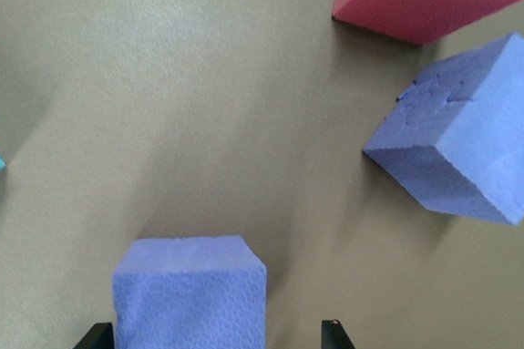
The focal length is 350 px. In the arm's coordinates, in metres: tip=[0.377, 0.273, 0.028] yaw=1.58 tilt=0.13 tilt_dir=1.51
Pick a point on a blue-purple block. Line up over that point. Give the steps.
Blue-purple block: pixel (190, 294)
Where the gripper would land: (218, 324)
Error right in the image ≈ -0.012 m
Error up in the image ≈ 0.026 m
Image right, in the arm's axes = (cos(yaw), sin(yaw)) = (cos(1.58), sin(1.58)) = (-0.009, 1.000)
Image up, in the arm's axes = (-sin(yaw), cos(yaw)) = (-1.000, -0.009)
Move = error right × image right + error up × image up = -0.012 × (-0.009, 1.000) + 0.026 × (-1.000, -0.009) = (-0.026, -0.012) m
Goal = tip + move = (0.377, 0.273) + (-0.026, -0.012) = (0.351, 0.261) m
Distance to move = √((-0.026)² + (-0.012)²) = 0.029 m
Lined up already (within 0.02 m)? 0.029 ≥ 0.02, so no
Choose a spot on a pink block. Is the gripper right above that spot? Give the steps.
Pink block: pixel (418, 10)
Where the gripper would land: (218, 324)
Error right in the image ≈ 0.097 m
Error up in the image ≈ 0.144 m
Image right, in the arm's axes = (cos(yaw), sin(yaw)) = (cos(1.58), sin(1.58)) = (-0.009, 1.000)
Image up, in the arm's axes = (-sin(yaw), cos(yaw)) = (-1.000, -0.009)
Move = error right × image right + error up × image up = 0.097 × (-0.009, 1.000) + 0.144 × (-1.000, -0.009) = (-0.145, 0.096) m
Goal = tip + move = (0.377, 0.273) + (-0.145, 0.096) = (0.232, 0.369) m
Distance to move = √((-0.145)² + 0.096²) = 0.174 m
Lined up (within 0.02 m)? 0.174 ≥ 0.02, so no
